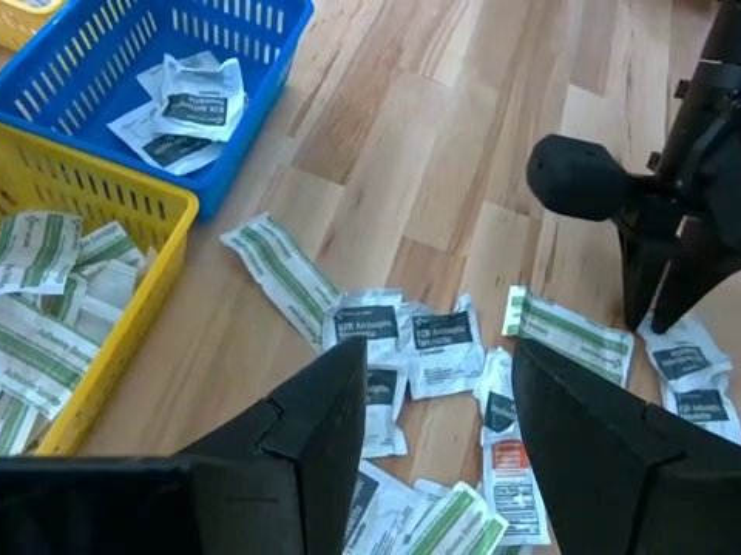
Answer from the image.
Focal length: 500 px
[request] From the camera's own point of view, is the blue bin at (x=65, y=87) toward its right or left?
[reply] left
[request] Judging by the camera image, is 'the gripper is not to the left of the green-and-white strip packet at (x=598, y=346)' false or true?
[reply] false
